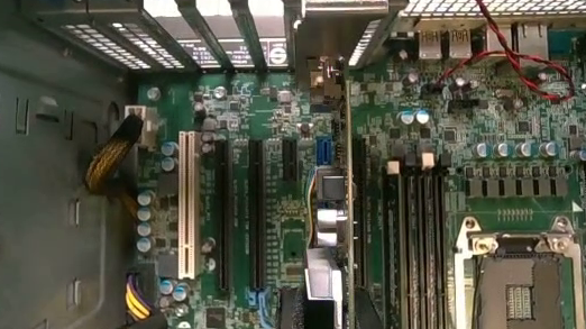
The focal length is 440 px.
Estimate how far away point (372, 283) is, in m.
0.265
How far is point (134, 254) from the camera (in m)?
0.277
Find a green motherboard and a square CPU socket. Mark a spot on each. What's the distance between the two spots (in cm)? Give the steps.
Green motherboard: at (269, 120), depth ≈ 27.6 cm
Square CPU socket: at (515, 293), depth ≈ 26.4 cm
Difference in the image plane ≈ 18.1 cm
Depth difference = 27.6 - 26.4 = 1.2 cm
Total distance = √(difference in the image plane² + depth difference²) = √(18.1² + 1.2²) = 18.1 cm
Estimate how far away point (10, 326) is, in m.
0.165
